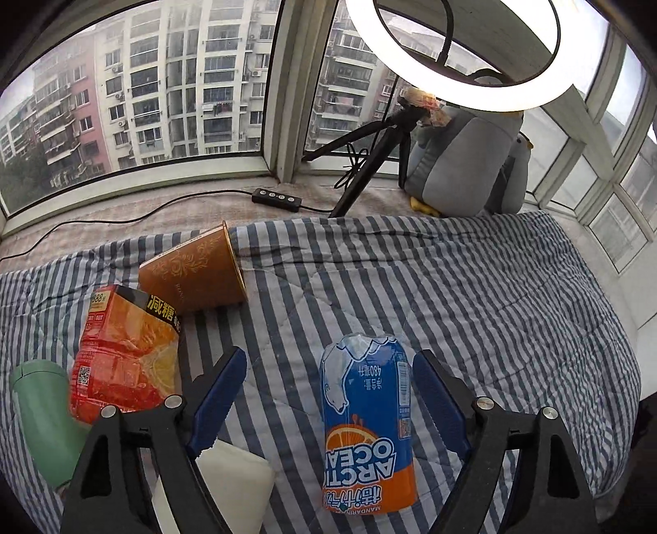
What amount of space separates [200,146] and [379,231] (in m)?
0.294

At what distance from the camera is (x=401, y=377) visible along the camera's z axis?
0.429 ft

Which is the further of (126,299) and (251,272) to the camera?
(251,272)

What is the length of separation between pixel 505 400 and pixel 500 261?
210 mm

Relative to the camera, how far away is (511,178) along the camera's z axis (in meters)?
0.370

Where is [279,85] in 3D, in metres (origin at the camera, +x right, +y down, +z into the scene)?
(-0.059, -0.233, 0.232)

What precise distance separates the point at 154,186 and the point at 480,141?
472 millimetres

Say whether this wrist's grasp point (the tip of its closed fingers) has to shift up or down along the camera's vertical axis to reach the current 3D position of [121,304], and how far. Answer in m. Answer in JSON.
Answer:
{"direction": "up", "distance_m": 0.019}

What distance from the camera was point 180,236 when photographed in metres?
0.229

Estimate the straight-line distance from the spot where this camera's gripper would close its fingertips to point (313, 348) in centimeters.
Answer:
7.2

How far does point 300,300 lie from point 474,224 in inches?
11.97

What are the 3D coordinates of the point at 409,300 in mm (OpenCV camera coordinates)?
(80, 20, 246)

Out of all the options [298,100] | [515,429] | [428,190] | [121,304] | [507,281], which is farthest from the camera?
[428,190]

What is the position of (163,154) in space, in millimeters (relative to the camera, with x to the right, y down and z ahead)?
(-256, -194, 292)

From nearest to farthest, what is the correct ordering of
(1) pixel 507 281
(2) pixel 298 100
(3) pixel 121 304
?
(3) pixel 121 304, (2) pixel 298 100, (1) pixel 507 281

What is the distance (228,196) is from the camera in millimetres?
298

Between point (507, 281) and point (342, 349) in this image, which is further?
point (507, 281)

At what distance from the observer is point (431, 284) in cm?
26.4

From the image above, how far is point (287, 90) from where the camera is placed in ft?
0.789

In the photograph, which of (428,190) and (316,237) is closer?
(316,237)

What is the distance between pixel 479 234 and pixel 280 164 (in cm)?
31.7

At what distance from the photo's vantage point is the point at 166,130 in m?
0.264

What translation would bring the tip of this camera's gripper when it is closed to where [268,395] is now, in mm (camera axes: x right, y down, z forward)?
(-45, 50, 39)

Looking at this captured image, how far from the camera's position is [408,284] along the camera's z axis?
0.258 meters

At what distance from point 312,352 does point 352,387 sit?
0.074 m

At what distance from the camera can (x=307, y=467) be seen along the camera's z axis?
0.471 feet

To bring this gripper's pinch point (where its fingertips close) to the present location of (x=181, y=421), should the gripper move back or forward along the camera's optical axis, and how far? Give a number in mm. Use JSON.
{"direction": "back", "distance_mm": 70}
